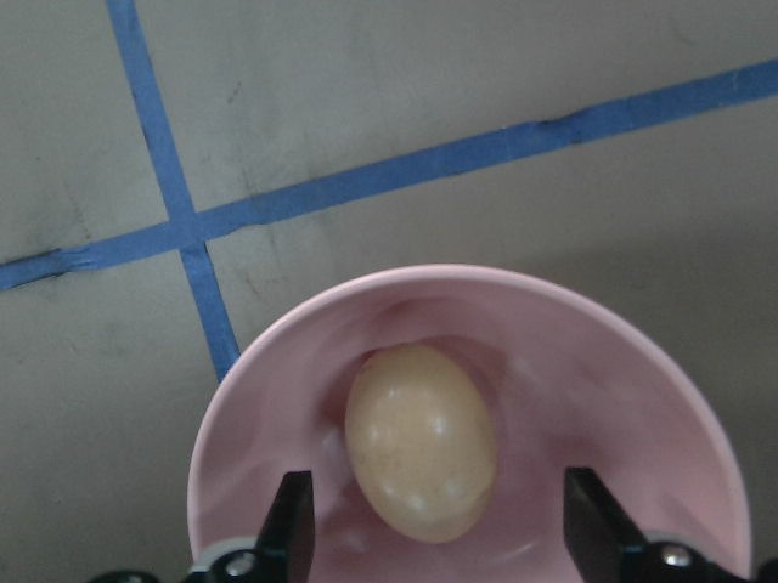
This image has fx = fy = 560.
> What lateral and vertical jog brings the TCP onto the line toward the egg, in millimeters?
Left 5 millimetres and up 20 millimetres.
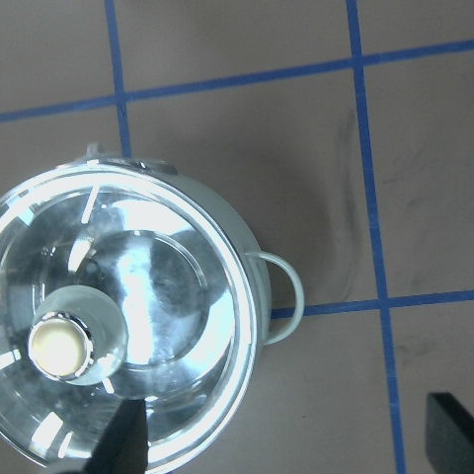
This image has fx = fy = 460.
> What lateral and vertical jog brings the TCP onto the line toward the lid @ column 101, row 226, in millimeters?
Left 136 millimetres and up 46 millimetres.
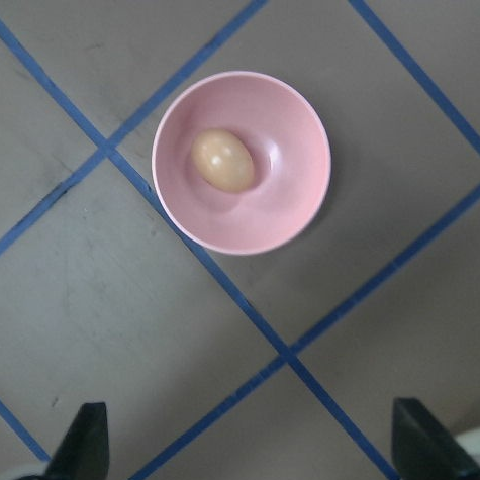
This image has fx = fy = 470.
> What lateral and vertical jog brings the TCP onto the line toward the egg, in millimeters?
Left 3 millimetres and up 102 millimetres.
